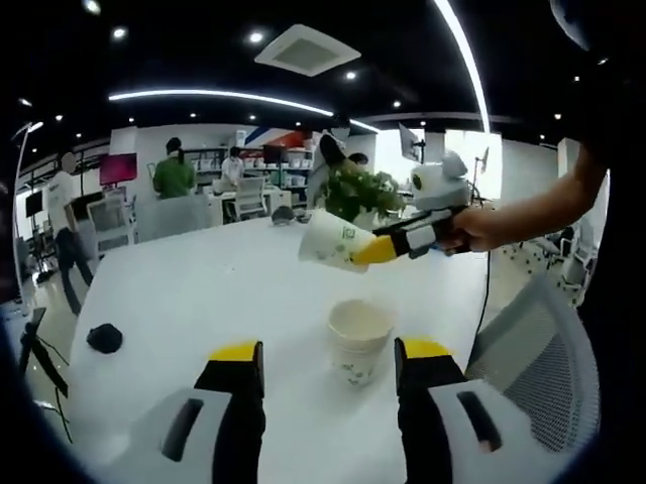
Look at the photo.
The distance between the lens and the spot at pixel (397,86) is 319.5 centimeters.
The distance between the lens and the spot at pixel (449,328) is 34.6 centimeters.
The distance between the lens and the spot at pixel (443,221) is 23.1 centimeters.
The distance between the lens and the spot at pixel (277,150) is 383.3 centimeters.
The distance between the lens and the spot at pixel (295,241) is 85.6 centimeters.
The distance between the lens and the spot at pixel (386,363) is 28.3 centimeters.
